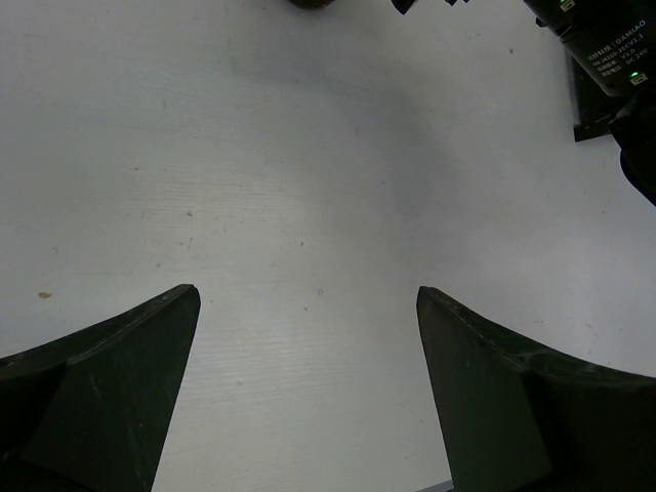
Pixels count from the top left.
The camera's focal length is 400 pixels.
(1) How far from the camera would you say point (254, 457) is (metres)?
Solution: 0.320 metres
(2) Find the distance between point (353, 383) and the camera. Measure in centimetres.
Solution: 36.4 centimetres
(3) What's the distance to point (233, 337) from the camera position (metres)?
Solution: 0.313 metres
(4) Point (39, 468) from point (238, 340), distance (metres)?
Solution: 0.248 metres
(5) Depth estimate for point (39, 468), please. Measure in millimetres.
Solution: 70 millimetres
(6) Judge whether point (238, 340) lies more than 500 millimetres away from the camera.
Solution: no
